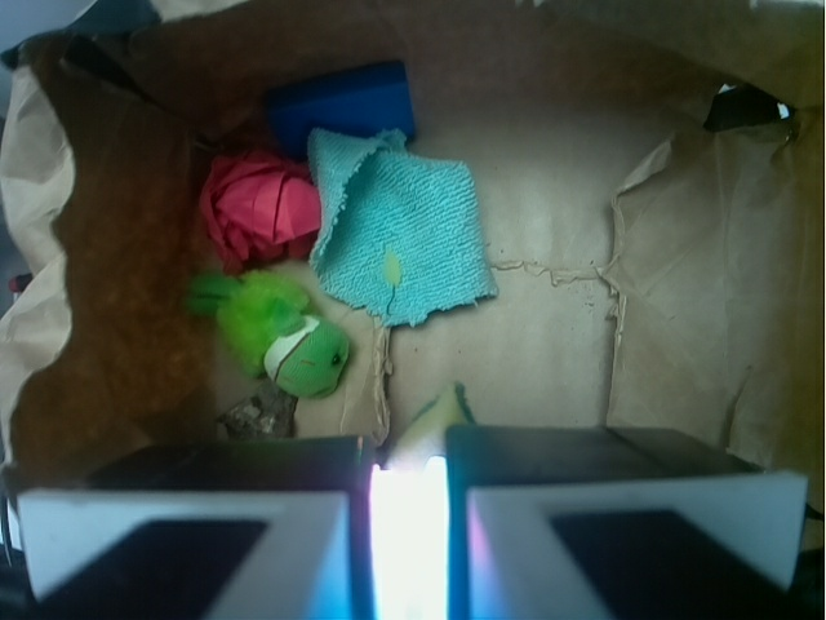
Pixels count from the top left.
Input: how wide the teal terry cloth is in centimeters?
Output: 6.6 centimeters
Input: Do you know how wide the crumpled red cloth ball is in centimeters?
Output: 4.7 centimeters
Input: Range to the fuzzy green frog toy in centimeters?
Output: 17.0 centimeters
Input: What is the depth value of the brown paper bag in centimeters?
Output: 18.3 centimeters
